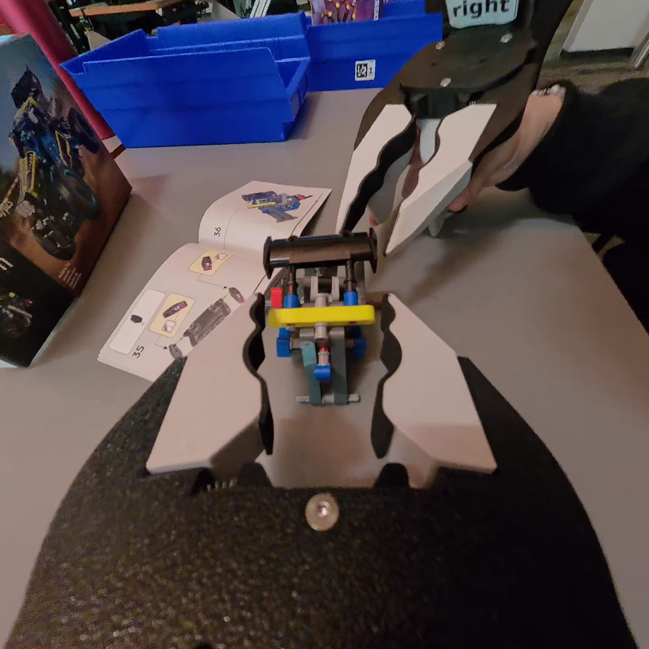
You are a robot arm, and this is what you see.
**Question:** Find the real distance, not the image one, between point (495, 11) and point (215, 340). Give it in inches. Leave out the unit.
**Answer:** 9.7

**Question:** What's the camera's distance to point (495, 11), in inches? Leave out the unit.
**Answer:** 6.4

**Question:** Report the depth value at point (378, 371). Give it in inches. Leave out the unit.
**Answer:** 7.3

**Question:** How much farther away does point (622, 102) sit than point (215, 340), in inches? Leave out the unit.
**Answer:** 4.0

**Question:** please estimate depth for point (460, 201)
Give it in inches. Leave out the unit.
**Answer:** 7.4

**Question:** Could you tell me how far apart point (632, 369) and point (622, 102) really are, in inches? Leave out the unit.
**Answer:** 7.7

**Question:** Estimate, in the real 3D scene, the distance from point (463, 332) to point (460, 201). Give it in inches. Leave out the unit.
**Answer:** 3.6

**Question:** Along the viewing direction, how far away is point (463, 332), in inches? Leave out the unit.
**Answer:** 7.7

